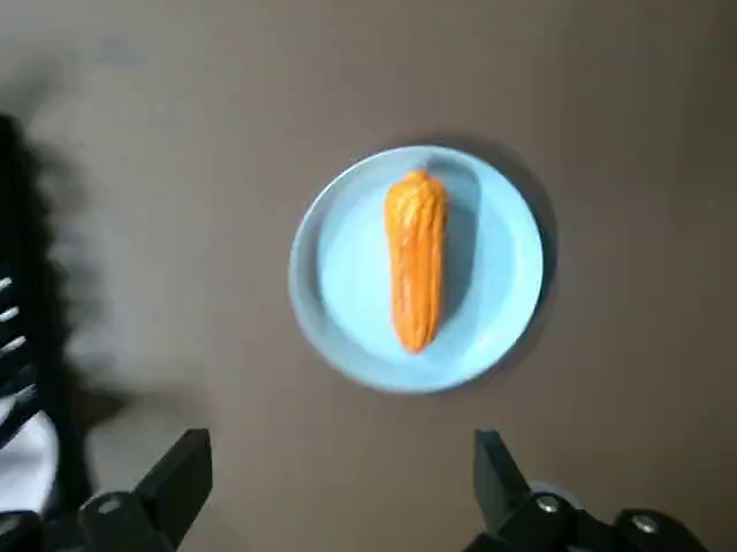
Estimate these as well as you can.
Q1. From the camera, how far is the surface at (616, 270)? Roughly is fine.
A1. around 0.35 meters

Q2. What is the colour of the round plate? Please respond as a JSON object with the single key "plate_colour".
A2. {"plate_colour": "light blue"}

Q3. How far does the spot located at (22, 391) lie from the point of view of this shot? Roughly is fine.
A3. around 0.33 meters

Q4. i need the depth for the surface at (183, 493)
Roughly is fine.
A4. around 0.12 meters

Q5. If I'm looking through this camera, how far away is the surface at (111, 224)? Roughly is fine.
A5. around 0.33 meters

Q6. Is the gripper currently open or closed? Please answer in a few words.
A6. The gripper is open.

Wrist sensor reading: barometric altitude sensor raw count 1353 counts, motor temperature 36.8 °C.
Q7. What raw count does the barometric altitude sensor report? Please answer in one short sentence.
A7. The barometric altitude sensor reports a raw count of 1353 counts.

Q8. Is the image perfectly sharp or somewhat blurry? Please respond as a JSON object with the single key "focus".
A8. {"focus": "somewhat blurry"}

